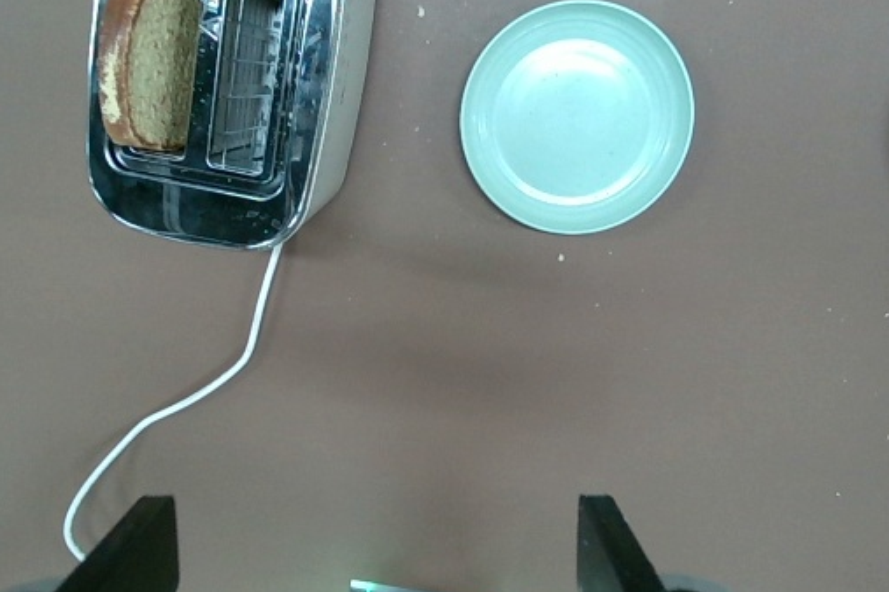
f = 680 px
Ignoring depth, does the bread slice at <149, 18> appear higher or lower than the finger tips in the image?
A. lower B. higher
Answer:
B.
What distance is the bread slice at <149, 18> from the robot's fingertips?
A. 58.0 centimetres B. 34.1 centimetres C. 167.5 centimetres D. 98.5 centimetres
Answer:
B.
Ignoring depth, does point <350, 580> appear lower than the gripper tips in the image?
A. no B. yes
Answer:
B.
